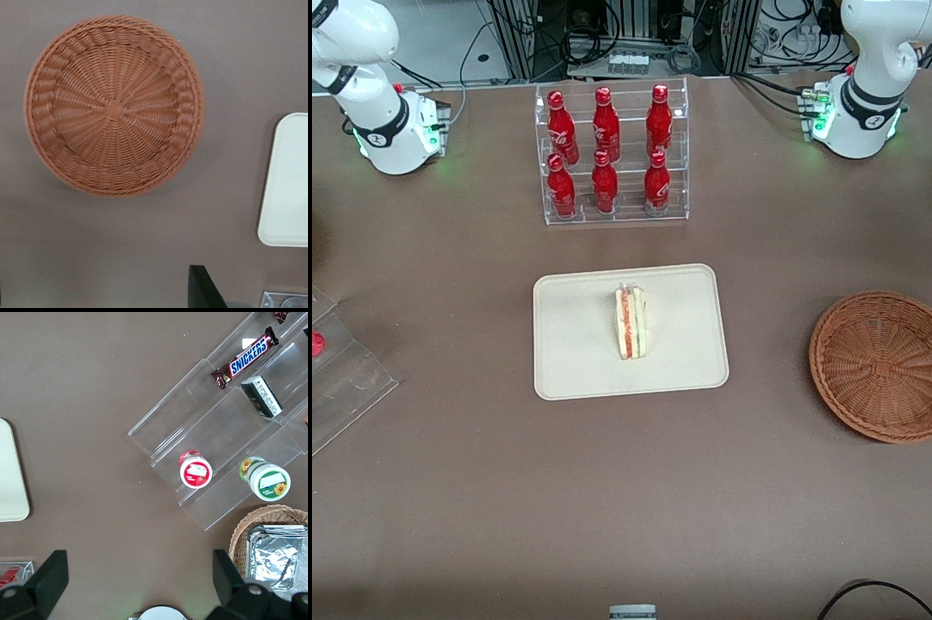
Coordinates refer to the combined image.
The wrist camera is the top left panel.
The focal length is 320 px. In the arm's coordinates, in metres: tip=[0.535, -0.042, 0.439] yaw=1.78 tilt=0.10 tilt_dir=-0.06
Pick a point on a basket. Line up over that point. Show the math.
Basket: at (114, 105)
Spot straight below the gripper: (118, 135)
Offset right in the picture ~ -0.005 m
Offset up in the picture ~ 0.053 m
Picture right, in the arm's axes = (cos(yaw), sin(yaw)) = (cos(1.78), sin(1.78)) = (-0.208, 0.978)
Picture up, in the arm's axes = (-sin(yaw), cos(yaw)) = (-0.978, -0.208)
Move = offset right * picture right + offset up * picture up = -0.005 * (-0.208, 0.978) + 0.053 * (-0.978, -0.208) = (-0.051, -0.016) m
Target = tip + move = (0.535, -0.042) + (-0.051, -0.016) = (0.484, -0.058) m
Distance to move = sqrt((-0.051)**2 + (-0.016)**2) = 0.053 m
Lined up before the move (within 0.02 m)? 0.053 >= 0.02, so no
